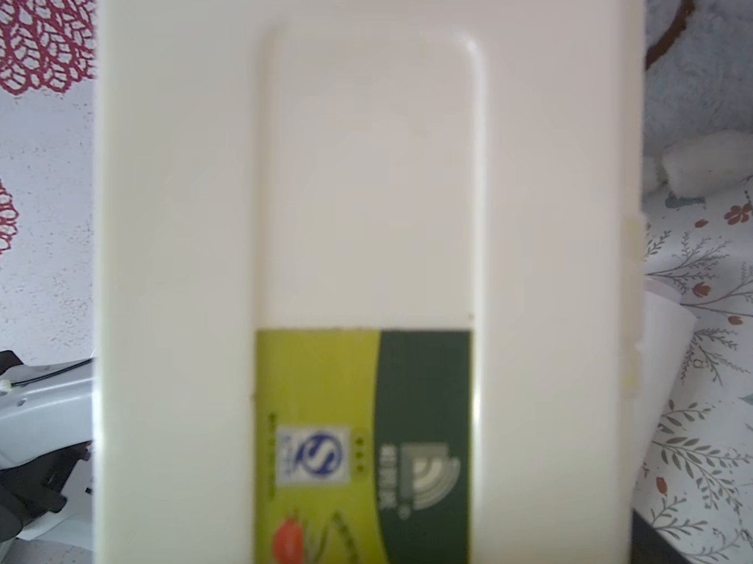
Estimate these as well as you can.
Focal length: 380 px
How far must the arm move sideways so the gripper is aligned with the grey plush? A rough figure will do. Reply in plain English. Taken left-right from the claw, the grey plush is located 218 mm to the right.
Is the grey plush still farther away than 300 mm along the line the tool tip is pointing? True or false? False.
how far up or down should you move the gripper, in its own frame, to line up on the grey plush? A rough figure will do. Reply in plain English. Viewed through the wrist-mounted camera, the grey plush is displaced vertically from the gripper's boresight by 89 mm up.
